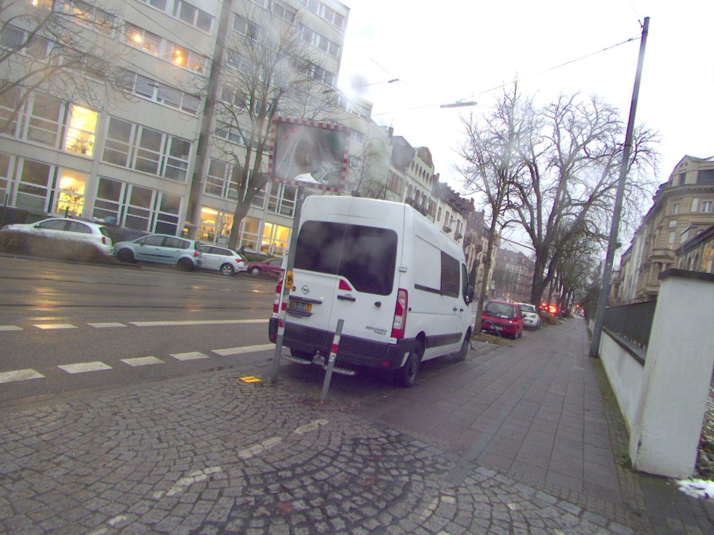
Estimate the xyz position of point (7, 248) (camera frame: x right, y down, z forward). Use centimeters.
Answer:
(-1180, -61, 1573)

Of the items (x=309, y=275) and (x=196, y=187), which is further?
(x=196, y=187)

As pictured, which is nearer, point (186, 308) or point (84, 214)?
point (186, 308)

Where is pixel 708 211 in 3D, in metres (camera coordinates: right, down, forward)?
(36.49, -5.58, 43.60)

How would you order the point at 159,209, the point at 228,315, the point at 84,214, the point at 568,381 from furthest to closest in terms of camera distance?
the point at 159,209 > the point at 84,214 > the point at 228,315 > the point at 568,381

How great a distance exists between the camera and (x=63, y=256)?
53.6ft

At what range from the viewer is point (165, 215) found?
102 feet

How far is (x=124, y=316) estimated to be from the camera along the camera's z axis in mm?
8070

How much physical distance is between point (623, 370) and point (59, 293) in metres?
10.8

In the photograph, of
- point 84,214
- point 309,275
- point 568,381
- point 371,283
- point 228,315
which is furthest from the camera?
point 84,214

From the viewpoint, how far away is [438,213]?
77.1 meters

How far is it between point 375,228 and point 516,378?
448 cm

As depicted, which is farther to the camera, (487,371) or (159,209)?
(159,209)

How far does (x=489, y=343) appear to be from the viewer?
1363cm

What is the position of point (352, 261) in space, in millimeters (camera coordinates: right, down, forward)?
(-48, -71, 5833)

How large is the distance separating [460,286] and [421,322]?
2361mm

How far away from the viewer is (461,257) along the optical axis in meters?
8.46

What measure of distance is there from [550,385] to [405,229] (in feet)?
14.9

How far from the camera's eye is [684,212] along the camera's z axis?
4513 centimetres

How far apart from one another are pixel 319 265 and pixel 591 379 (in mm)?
7198

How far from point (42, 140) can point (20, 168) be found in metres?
2.02

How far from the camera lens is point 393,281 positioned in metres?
5.64

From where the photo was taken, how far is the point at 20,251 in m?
15.7
